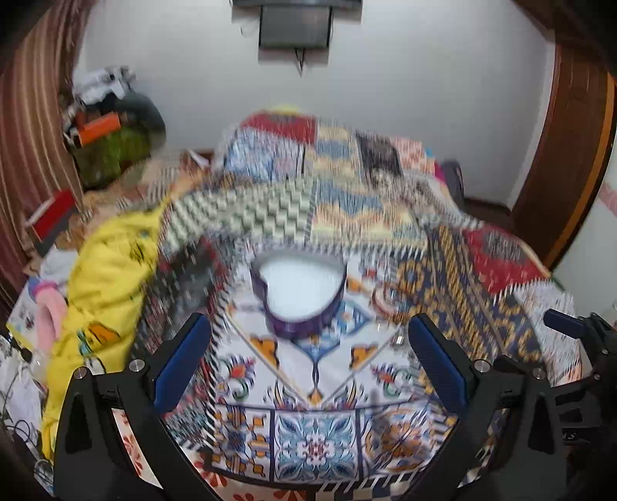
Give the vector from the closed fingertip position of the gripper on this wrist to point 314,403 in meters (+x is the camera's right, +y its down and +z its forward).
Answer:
(0.005, 0.091, 0.032)

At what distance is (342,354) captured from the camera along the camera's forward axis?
0.20 m

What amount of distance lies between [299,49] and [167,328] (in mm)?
1483

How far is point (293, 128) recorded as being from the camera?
69.8 centimetres

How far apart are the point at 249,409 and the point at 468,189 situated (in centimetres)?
212.7

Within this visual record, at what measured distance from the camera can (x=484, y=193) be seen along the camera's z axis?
5.409 ft

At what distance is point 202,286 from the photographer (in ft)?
0.85

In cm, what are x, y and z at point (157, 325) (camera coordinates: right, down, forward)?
(-20.7, 10.6, 26.4)

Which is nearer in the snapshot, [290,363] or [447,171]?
[290,363]

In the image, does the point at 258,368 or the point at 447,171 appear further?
the point at 447,171

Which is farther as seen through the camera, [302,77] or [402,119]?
[402,119]

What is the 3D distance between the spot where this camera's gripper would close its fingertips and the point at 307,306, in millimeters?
87

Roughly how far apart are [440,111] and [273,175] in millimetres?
1393

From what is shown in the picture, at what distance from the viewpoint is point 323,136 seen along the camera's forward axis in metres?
0.72

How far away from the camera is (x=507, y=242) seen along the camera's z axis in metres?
0.32

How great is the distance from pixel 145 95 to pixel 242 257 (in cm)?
171.1

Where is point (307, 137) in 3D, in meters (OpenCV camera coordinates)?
(-0.007, -0.357, 0.703)

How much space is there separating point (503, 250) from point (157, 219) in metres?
0.67

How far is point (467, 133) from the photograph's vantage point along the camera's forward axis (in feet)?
4.31

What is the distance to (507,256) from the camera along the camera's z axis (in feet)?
0.95

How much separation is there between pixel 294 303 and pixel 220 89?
1.51 m

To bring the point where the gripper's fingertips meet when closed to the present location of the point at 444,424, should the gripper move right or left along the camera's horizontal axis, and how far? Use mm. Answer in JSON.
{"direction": "right", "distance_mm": 112}

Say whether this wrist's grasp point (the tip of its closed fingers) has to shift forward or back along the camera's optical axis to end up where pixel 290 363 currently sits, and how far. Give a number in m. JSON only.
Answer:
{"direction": "forward", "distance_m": 0.057}

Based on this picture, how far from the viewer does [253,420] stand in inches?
5.96

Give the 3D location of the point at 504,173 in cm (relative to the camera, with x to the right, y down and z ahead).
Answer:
(172.9, -66.1, 148.4)

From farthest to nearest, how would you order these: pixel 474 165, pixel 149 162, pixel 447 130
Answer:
pixel 474 165 → pixel 447 130 → pixel 149 162

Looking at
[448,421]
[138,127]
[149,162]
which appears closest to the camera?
[448,421]
